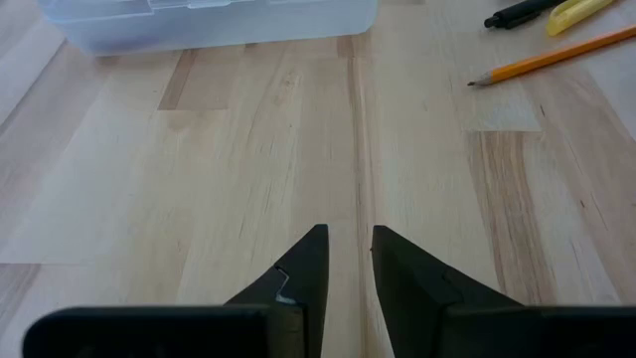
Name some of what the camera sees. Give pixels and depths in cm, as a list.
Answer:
- box [208,24]: 21.3 cm

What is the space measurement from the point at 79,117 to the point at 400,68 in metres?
0.20

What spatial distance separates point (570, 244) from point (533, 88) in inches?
3.96

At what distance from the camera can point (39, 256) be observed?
148 millimetres

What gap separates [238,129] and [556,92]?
189mm

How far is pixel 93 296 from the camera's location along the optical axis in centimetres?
13.8

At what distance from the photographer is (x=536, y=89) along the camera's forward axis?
0.629ft

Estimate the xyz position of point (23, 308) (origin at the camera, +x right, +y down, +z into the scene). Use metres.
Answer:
(-0.127, 0.054, 0.136)

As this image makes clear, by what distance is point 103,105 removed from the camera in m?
0.20

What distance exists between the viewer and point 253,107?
19.4 cm

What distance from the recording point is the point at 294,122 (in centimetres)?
18.6

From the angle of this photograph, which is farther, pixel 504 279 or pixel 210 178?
pixel 210 178

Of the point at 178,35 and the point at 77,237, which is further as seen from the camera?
the point at 178,35

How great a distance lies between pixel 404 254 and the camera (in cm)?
8.1

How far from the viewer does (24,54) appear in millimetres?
231

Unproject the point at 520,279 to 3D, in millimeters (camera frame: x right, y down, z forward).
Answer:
(84, 41, 134)

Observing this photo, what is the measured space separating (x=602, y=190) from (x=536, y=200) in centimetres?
3.3

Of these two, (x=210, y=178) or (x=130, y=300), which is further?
(x=210, y=178)
